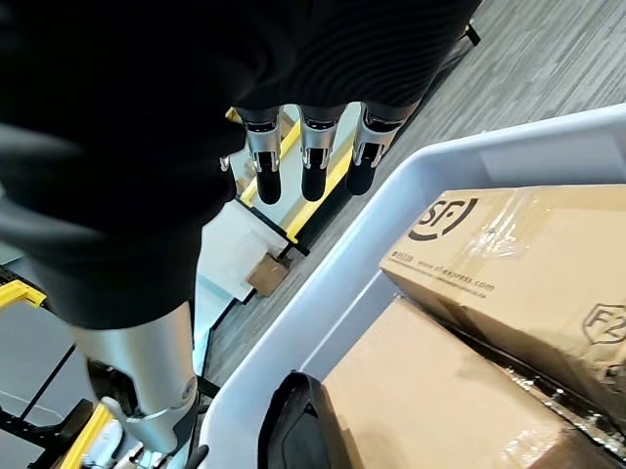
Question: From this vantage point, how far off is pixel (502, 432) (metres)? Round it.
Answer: Approx. 0.16 m

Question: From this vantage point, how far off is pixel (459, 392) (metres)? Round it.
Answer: Approx. 0.20 m

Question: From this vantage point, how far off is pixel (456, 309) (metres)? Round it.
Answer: Approx. 0.21 m

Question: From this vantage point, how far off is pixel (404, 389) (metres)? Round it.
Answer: Approx. 0.24 m

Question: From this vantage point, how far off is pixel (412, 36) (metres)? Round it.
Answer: Approx. 0.07 m

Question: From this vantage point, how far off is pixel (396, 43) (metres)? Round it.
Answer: Approx. 0.07 m

